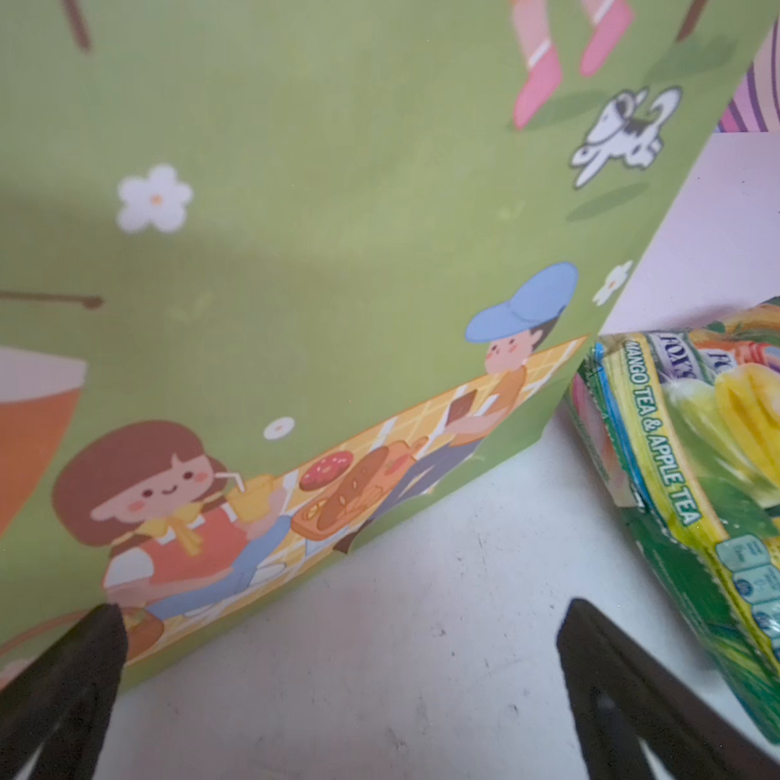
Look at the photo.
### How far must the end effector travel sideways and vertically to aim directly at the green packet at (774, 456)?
Right: 148 millimetres, up: 3 millimetres.

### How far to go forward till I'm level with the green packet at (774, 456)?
About 56 millimetres.

